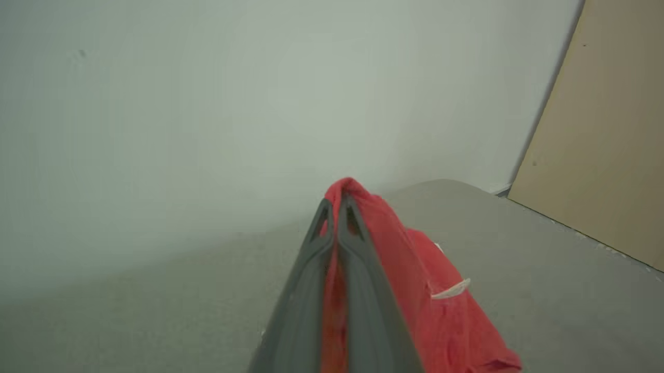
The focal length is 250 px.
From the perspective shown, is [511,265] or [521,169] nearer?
[511,265]

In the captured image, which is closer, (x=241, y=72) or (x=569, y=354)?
(x=569, y=354)

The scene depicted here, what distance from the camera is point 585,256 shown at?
398 mm

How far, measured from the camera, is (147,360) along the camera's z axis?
199 mm

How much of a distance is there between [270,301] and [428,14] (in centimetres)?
67.4

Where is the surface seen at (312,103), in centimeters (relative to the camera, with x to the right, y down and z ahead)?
(-4.5, -18.9, 50.3)

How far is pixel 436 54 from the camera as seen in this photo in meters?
0.63

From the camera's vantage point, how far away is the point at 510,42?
77.1 centimetres

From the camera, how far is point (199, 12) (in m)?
0.35

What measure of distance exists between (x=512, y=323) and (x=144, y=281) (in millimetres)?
413

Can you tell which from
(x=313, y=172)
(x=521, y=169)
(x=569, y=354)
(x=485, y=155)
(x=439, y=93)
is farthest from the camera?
(x=521, y=169)

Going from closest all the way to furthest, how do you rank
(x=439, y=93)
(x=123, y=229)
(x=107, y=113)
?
(x=107, y=113), (x=123, y=229), (x=439, y=93)

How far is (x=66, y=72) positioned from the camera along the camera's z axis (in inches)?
11.68

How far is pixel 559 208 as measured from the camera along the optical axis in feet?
3.55

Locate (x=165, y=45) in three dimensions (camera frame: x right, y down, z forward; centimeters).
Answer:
(-23.9, -21.7, 34.3)

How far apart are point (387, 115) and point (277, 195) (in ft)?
1.09

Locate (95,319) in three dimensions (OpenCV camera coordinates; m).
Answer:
(-0.229, 0.117, 0.227)

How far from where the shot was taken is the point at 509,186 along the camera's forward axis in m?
1.24

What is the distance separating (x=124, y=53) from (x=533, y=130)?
4.761ft

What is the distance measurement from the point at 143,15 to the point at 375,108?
0.45m

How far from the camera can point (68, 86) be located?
0.995ft

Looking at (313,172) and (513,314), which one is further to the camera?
(313,172)

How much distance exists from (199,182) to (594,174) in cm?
132.0
